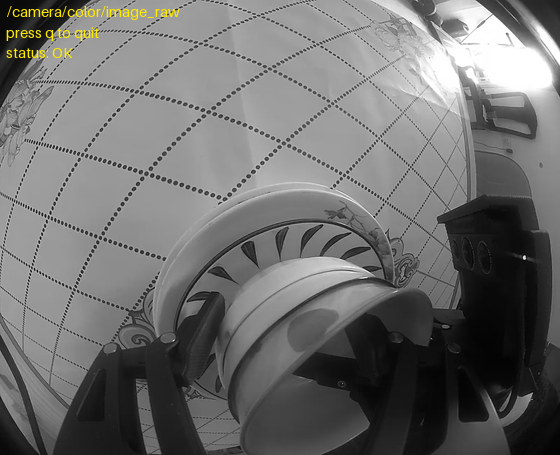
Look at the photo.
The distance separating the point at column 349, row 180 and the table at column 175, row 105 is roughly 16.1 centimeters.
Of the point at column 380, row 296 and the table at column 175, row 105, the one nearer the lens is the point at column 380, row 296.
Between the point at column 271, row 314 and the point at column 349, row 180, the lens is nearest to the point at column 271, row 314.
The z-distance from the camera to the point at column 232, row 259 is 13.6 centimeters.
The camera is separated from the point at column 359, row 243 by 15.9 centimeters.
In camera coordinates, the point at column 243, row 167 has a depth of 15.1 centimeters.
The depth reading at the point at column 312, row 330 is 7.2 centimeters.
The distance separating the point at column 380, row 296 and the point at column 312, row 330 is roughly 2.9 centimeters.
